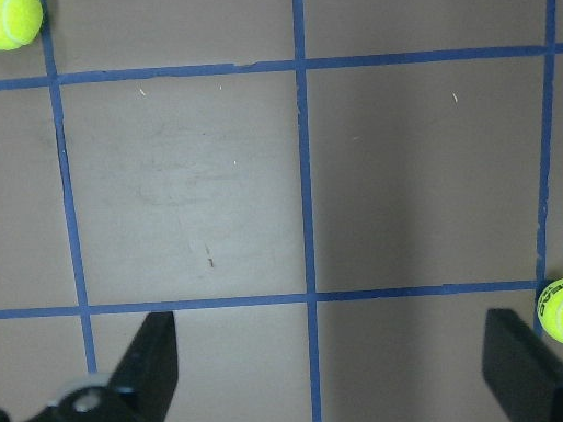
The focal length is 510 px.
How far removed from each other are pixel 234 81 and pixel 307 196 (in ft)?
0.437

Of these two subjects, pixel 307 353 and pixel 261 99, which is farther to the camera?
pixel 307 353

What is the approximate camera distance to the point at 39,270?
0.525 m

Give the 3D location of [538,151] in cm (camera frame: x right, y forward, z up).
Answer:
(25.5, 50.1, 5.9)

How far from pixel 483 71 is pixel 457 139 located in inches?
2.73

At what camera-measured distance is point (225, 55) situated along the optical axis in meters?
0.487

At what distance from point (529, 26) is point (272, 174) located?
0.939ft

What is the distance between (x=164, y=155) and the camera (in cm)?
50.4

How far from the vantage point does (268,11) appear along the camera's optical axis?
18.87 inches

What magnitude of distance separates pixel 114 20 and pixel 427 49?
0.301 m

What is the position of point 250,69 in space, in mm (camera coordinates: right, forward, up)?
(-30, 489, 137)

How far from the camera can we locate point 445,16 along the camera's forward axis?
1.574ft

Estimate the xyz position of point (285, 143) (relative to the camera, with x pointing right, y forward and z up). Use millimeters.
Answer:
(4, 501, 67)

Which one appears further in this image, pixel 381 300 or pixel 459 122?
pixel 381 300

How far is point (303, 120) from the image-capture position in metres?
0.497

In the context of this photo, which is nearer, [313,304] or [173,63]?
[173,63]

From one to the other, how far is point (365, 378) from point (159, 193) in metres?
0.289

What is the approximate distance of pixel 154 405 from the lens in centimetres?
11.8

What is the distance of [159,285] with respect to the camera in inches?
20.75

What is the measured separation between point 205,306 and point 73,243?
0.148 metres

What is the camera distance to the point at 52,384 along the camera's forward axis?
54.6 centimetres
